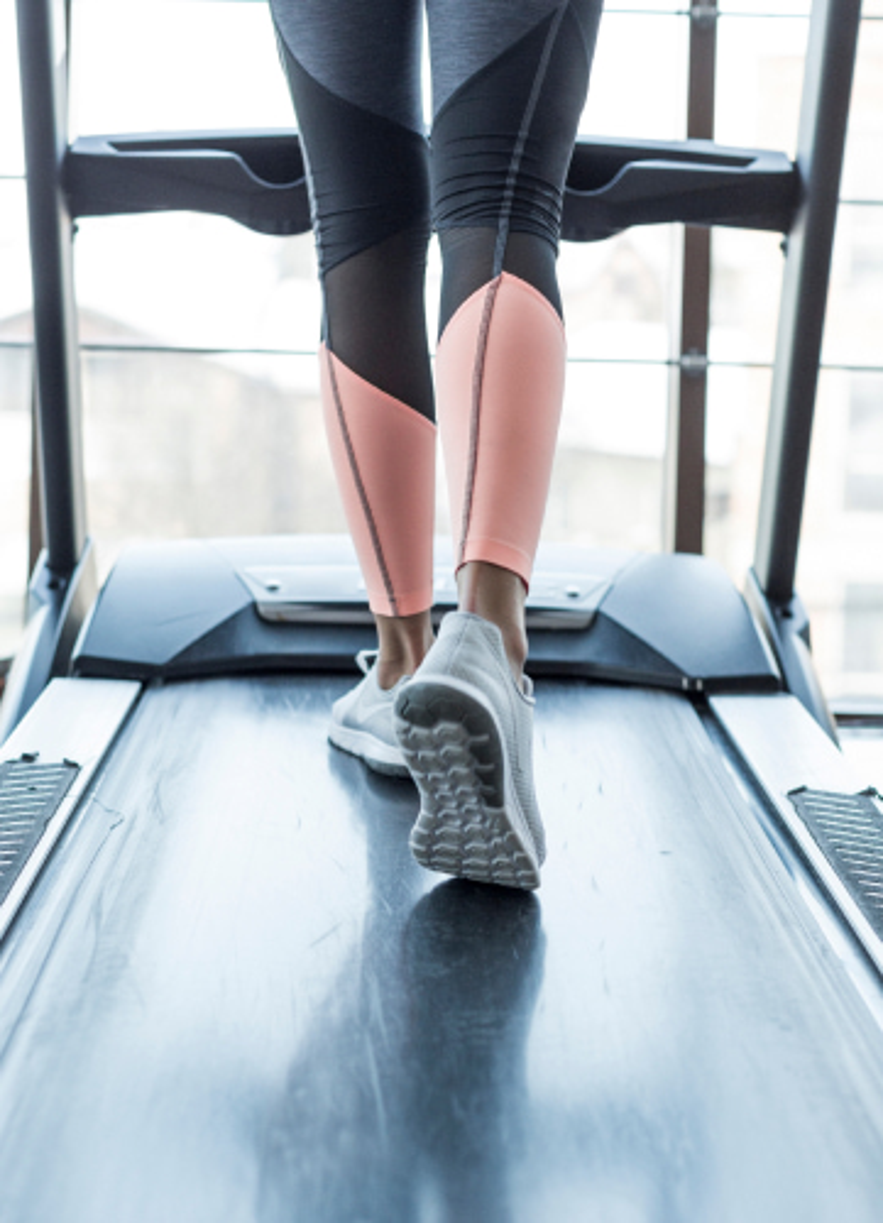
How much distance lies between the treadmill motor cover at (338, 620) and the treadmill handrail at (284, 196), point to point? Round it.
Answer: 0.5 metres
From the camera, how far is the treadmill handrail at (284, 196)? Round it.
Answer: 2.1 metres
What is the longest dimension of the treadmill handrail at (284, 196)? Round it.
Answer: 0.9 metres
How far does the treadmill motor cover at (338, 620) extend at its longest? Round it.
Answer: 0.8 metres
